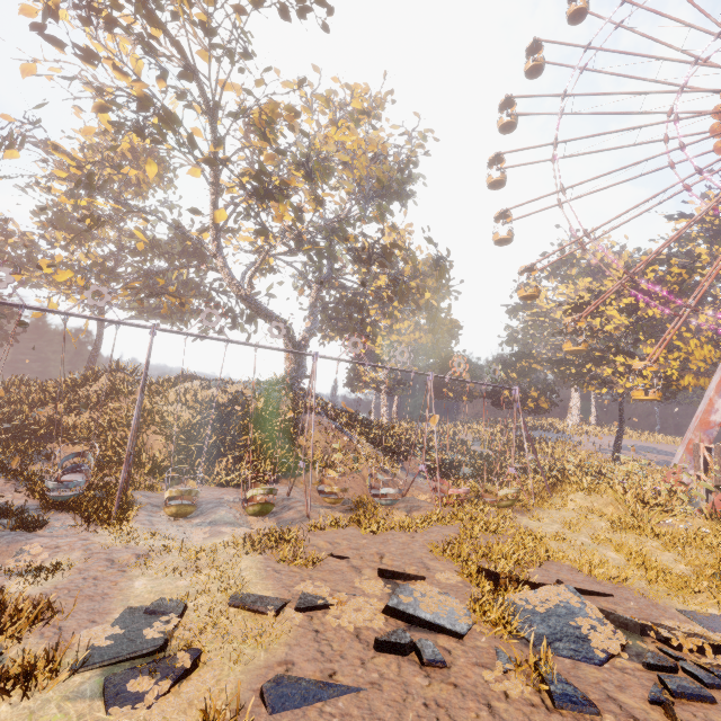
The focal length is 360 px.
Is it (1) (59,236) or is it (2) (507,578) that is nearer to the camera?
(2) (507,578)

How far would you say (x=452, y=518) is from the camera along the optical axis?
14.0 m

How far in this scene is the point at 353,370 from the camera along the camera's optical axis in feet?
190

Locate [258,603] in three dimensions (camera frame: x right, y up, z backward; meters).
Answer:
(-2.00, -4.76, -7.06)

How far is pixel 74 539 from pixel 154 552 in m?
2.32

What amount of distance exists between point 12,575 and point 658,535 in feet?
64.7

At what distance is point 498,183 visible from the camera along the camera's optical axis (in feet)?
105

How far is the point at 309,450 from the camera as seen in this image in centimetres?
2158

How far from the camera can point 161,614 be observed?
646 centimetres

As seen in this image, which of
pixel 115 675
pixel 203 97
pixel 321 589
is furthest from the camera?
pixel 203 97

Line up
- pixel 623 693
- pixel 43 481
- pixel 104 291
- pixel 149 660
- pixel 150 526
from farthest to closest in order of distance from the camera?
1. pixel 43 481
2. pixel 104 291
3. pixel 150 526
4. pixel 623 693
5. pixel 149 660

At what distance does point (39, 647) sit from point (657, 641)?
11277mm

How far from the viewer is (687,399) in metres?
74.3

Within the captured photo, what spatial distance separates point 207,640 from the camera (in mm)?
6000

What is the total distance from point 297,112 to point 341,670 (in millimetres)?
23014

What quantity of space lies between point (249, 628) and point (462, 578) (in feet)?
18.3

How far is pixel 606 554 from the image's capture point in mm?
12492

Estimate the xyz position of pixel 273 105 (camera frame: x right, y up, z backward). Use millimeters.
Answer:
(-4560, 13327, -18828)

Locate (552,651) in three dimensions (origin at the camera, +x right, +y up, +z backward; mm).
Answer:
(3574, -5418, -6707)

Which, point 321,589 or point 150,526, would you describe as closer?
point 321,589

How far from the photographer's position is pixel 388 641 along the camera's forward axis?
628cm

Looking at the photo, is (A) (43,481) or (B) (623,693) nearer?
(B) (623,693)

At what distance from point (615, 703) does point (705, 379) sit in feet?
121
